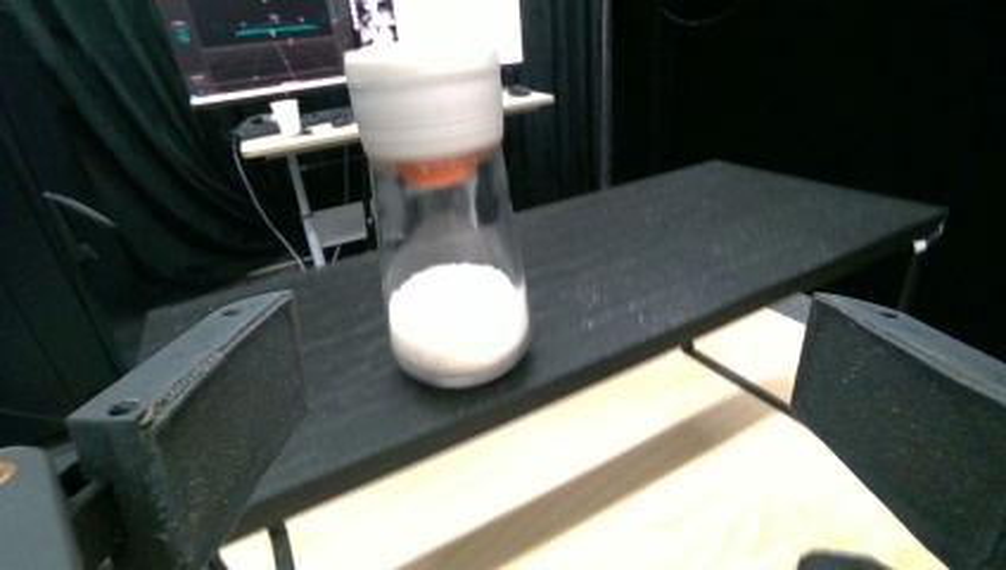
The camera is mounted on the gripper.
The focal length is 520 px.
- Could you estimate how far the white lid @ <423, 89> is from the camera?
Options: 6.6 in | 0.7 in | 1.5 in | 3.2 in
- 6.6 in
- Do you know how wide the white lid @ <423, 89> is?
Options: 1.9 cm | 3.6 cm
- 3.6 cm
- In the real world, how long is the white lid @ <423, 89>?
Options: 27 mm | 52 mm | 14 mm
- 52 mm
